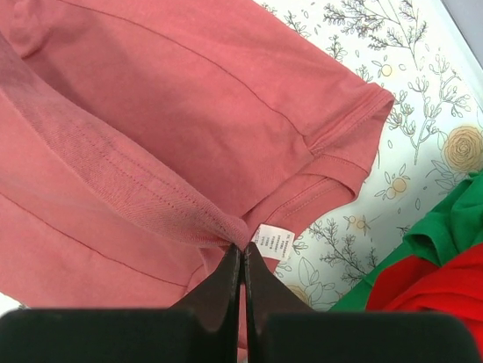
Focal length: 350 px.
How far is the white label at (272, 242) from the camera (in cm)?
28.4
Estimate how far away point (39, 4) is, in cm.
22.7
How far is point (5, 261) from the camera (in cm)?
24.9
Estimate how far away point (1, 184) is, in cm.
24.4
